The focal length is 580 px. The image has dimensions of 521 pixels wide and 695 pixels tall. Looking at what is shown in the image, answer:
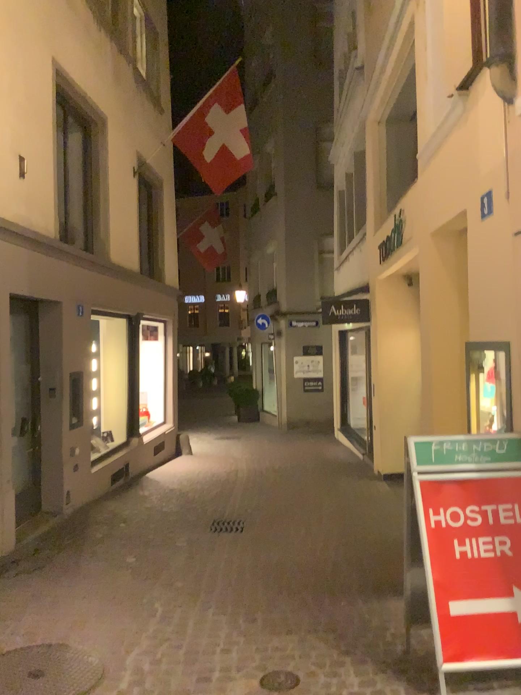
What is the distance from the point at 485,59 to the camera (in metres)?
3.19

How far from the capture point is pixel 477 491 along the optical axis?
116 inches

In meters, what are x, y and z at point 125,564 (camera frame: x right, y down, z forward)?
(-1.09, 1.82, 4.69)

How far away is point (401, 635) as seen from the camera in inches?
126

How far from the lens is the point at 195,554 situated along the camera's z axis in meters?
4.97

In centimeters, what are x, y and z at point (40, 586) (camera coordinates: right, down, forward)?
(-158, 179, 419)

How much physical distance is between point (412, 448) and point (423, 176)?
106 inches

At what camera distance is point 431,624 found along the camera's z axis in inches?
108

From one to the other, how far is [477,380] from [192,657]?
2.52m

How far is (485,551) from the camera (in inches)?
113

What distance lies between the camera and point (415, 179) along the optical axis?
493 cm

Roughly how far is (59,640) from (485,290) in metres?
3.33

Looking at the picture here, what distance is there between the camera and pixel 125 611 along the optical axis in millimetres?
3734

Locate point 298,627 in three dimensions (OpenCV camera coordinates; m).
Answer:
(0.23, 1.70, 3.43)

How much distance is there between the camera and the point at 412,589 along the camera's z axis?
11.4 ft

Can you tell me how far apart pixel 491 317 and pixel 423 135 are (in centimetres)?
168
